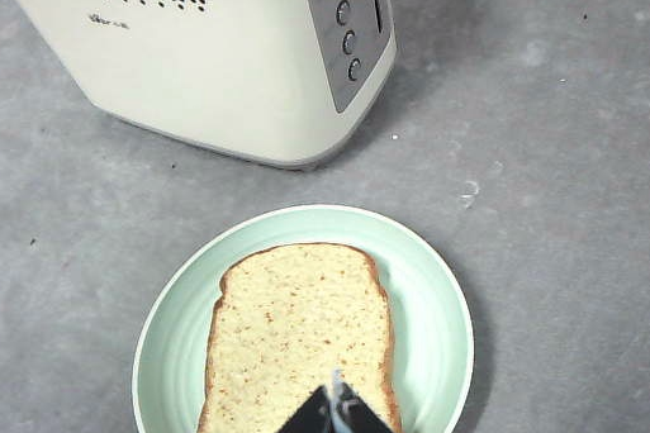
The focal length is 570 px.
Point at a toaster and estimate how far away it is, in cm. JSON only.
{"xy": [264, 75], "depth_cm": 33.5}
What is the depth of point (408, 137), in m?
0.424
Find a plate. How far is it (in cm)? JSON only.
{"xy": [432, 363], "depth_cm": 33.4}
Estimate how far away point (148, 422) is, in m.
0.328
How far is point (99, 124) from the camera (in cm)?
50.0
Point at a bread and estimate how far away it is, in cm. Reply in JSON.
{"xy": [300, 309], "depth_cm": 34.6}
